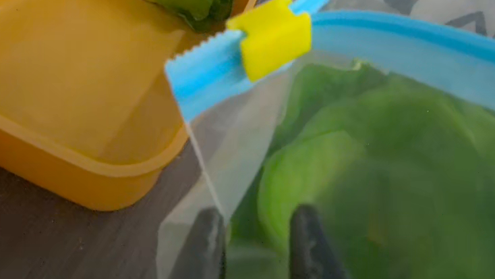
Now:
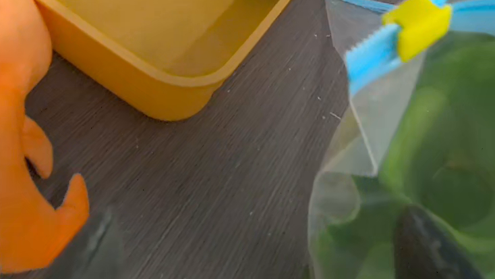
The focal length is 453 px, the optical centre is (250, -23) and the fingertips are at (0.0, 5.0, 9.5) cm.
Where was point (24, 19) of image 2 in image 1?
out of view
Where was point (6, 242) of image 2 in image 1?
out of view
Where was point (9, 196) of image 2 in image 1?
out of view
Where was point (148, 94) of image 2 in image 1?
[86, 186]
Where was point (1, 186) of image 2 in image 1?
out of view
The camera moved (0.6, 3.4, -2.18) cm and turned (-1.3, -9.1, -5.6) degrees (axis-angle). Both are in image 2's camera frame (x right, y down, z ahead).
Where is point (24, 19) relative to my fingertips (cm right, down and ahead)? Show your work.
In image 1: out of view, so can't triangulate
Depth ~ 31.1 cm
Right of the camera = (x - centre x) * depth / focal length = (24 - 250) * 31.1 / 453 = -15.5 cm
Down from the camera = (y - centre y) * depth / focal length = (19 - (-23)) * 31.1 / 453 = 2.9 cm
From the fingertips = (right, down, depth) - fingertips = (-15.5, 2.9, 31.1) - (0.0, 5.0, 9.5) = (-15.5, -2.1, 21.6) cm
Would the fingertips close on that exact spot? no
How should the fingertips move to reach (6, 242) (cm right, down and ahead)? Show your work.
In image 1: out of view, so can't triangulate
Depth ~ 25.2 cm
Right of the camera ~ -13.6 cm
Down from the camera ~ 13.9 cm
From the fingertips = (right, down, depth) - fingertips = (-13.6, 13.9, 25.2) - (0.0, 5.0, 9.5) = (-13.6, 8.9, 15.7) cm
Would the fingertips close on that exact spot? no
